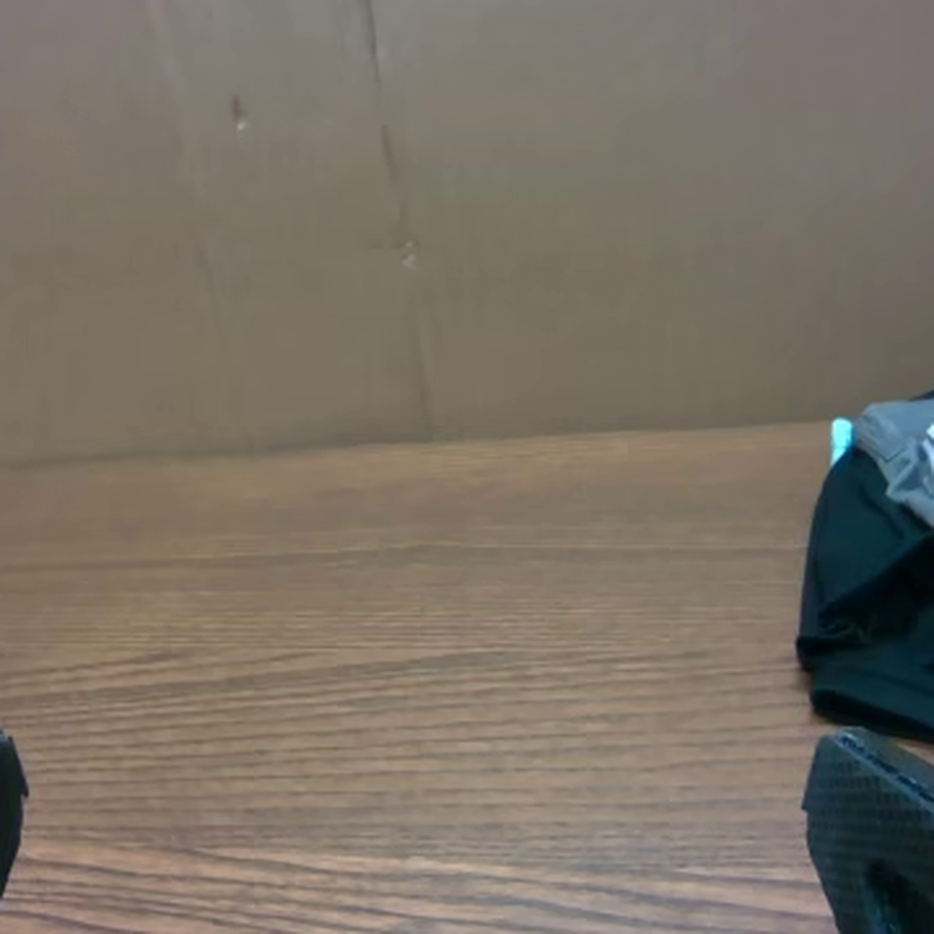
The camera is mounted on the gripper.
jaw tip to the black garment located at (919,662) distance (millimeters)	320
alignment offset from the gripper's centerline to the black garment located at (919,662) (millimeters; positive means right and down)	(203, 142)
